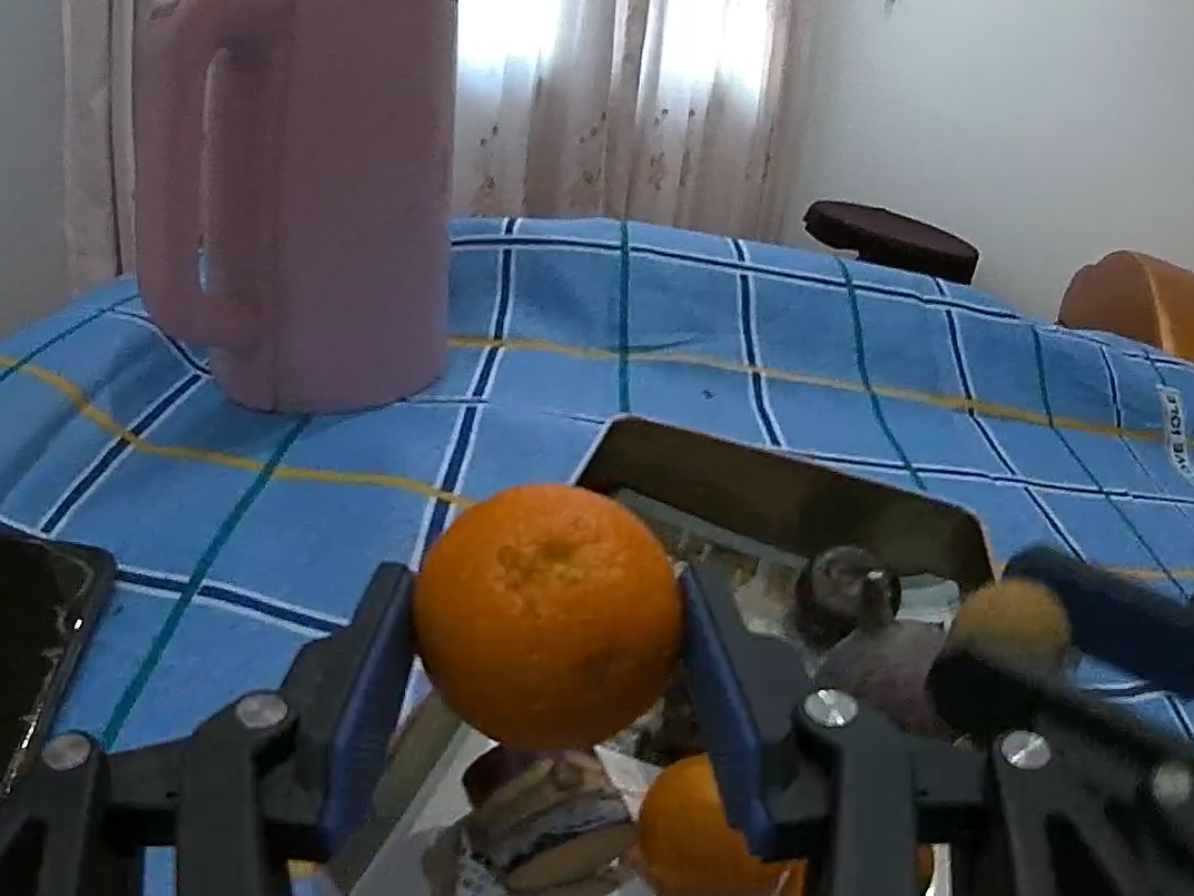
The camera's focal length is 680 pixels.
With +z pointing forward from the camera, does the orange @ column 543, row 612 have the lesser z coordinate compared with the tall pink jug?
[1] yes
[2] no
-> 1
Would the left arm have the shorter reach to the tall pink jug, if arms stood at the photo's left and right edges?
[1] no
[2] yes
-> 2
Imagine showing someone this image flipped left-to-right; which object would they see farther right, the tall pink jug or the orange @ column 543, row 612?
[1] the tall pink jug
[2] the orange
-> 1
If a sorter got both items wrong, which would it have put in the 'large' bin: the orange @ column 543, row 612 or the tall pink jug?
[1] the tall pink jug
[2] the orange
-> 2
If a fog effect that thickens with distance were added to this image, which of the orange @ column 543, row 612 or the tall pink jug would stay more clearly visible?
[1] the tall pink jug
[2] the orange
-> 2
